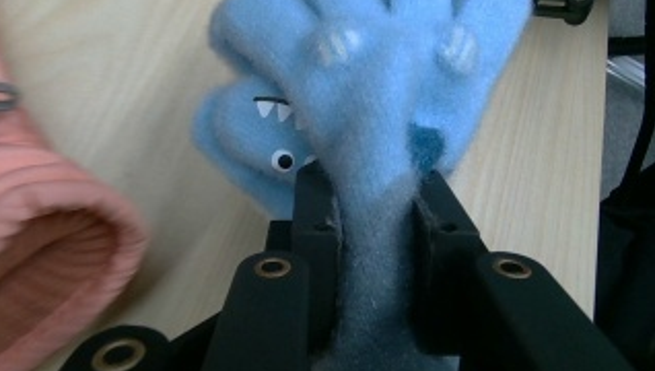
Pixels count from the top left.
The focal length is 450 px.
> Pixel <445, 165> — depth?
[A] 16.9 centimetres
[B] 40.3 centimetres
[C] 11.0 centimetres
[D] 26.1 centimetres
[C] 11.0 centimetres
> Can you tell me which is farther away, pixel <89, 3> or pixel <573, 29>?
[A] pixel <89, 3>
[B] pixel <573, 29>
[B] pixel <573, 29>
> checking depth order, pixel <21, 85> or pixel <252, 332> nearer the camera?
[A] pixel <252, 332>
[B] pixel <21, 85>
[A] pixel <252, 332>
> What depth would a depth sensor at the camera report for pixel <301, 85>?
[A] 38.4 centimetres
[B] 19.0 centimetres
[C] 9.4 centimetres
[C] 9.4 centimetres
